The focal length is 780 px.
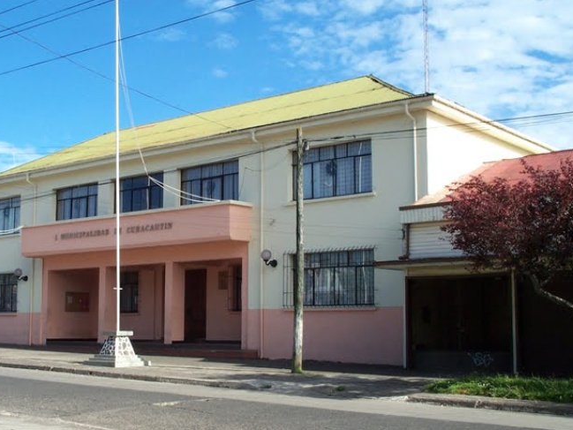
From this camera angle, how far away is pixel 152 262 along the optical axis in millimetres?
27168

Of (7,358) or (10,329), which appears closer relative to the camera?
(7,358)

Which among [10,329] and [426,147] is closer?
[426,147]

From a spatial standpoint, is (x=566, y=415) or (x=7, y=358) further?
(x=7, y=358)

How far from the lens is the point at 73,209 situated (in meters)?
30.4

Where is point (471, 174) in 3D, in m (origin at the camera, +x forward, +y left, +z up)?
(22.12, -5.21, 1.14)

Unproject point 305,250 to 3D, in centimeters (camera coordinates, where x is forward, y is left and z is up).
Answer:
(2312, -57, -104)

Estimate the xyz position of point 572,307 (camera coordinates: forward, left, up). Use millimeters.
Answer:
(14560, -5284, -1712)

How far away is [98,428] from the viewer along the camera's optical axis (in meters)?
10.9

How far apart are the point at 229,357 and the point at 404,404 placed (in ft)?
37.1

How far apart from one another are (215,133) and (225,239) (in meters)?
3.95

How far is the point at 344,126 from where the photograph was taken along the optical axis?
22.4 m

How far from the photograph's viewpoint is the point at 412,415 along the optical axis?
12.3 metres

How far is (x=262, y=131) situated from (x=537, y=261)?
11.5 metres

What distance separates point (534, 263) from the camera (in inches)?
560

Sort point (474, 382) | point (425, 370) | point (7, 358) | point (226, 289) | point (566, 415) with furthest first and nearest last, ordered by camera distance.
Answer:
1. point (226, 289)
2. point (7, 358)
3. point (425, 370)
4. point (474, 382)
5. point (566, 415)

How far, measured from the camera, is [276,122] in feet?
78.6

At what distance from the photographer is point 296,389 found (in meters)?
16.1

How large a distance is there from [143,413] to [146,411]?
17 centimetres

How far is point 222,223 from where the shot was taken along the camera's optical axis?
78.1ft

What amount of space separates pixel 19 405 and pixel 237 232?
11.5 meters

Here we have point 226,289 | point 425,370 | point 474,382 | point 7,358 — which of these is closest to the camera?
point 474,382

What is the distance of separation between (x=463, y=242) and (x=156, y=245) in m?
13.5
